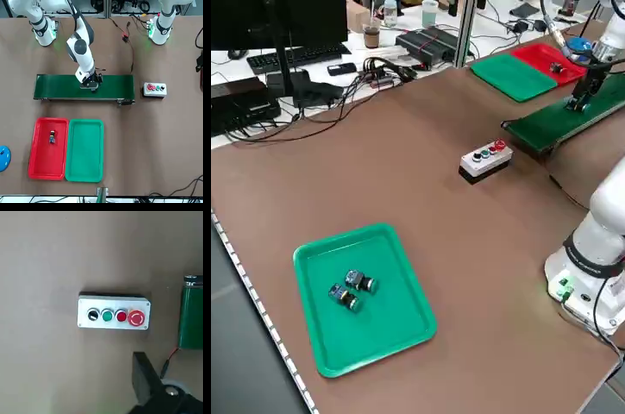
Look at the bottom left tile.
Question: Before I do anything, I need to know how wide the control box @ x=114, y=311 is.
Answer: 7.8 cm

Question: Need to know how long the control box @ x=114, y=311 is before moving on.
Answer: 17.0 cm

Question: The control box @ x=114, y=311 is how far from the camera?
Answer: 55.4 cm

